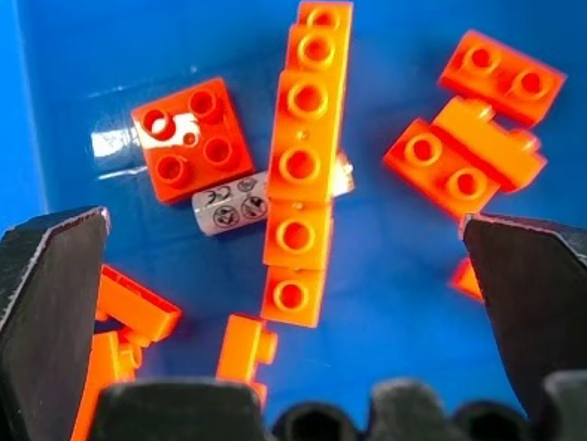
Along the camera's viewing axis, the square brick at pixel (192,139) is 0.176 m out.
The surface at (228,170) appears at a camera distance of 0.172 m.
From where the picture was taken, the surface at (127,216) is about 0.181 m away.
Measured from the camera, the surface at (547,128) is 0.179 m away.
